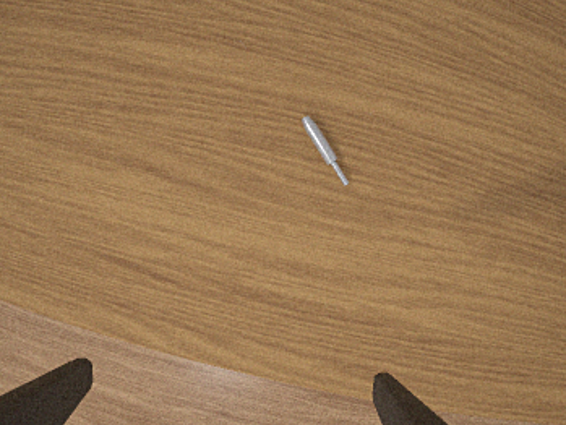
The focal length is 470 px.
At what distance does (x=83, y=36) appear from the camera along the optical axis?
30.4 cm

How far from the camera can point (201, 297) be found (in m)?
0.315

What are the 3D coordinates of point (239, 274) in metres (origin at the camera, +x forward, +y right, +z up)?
(0.315, -0.030, -0.042)

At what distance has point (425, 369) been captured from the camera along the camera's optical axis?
320 mm

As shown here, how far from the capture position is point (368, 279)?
1.037 feet

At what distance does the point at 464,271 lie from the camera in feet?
1.039

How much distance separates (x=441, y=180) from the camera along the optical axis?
1.026 feet

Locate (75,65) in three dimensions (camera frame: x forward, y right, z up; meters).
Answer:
(0.305, -0.149, 0.106)

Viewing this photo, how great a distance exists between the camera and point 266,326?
0.317 meters

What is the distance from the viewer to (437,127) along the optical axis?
31.1 cm
